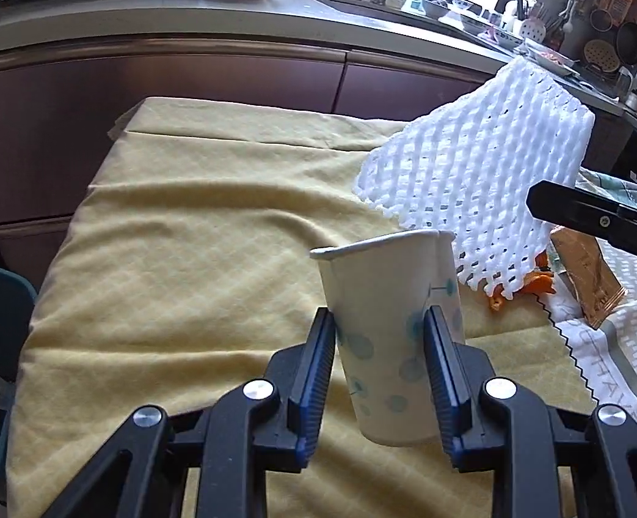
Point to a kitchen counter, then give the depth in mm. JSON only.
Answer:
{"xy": [160, 18], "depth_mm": 436}

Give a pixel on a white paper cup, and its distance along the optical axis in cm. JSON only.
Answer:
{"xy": [392, 293], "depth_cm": 11.4}

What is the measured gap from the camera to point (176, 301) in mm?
212

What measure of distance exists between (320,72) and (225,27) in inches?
7.75

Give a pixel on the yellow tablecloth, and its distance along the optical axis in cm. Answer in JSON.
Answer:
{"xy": [178, 268], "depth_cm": 23.0}

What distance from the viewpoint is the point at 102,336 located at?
0.182 meters

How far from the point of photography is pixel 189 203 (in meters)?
0.271

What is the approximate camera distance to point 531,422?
6.4 cm

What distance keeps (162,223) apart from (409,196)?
17.2 cm

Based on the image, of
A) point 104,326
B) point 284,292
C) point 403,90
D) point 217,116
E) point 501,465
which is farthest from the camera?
point 403,90

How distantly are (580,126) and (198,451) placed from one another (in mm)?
189

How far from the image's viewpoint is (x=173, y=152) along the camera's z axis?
0.312 meters

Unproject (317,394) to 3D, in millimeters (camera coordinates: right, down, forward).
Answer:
(-1, 34, 90)

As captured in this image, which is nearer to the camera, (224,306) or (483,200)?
(483,200)

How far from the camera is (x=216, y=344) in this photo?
198mm

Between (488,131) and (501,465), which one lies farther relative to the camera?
(488,131)

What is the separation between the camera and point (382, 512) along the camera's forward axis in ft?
0.487

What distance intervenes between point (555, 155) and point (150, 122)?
356mm

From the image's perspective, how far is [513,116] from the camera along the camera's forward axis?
152 mm

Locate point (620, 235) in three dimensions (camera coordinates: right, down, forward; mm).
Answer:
(129, -7, 124)
